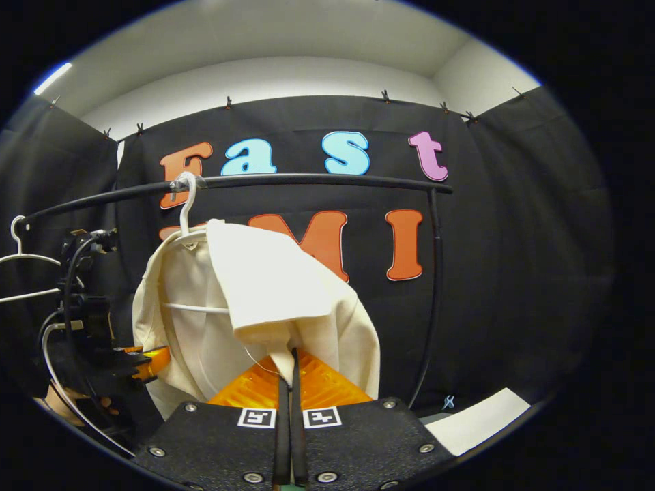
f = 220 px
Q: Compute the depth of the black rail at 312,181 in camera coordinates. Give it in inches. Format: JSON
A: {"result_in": 12.0}
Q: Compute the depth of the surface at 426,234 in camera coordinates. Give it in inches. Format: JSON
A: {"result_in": 34.3}
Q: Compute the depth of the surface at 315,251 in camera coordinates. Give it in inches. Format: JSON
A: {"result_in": 33.0}
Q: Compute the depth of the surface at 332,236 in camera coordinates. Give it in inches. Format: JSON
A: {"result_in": 33.3}
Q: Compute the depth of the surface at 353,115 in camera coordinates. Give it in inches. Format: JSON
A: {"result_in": 35.0}
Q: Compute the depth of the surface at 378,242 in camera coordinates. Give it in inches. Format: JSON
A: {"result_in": 33.7}
